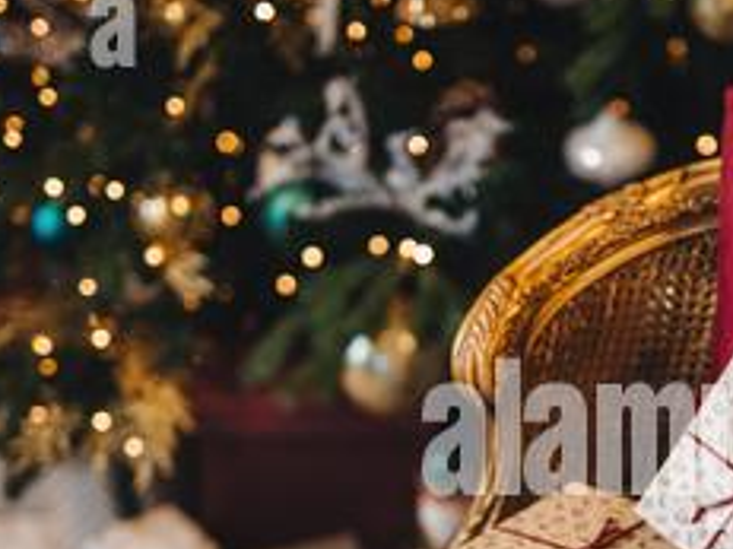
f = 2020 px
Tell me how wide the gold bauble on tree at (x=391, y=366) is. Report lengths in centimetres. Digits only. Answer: 9
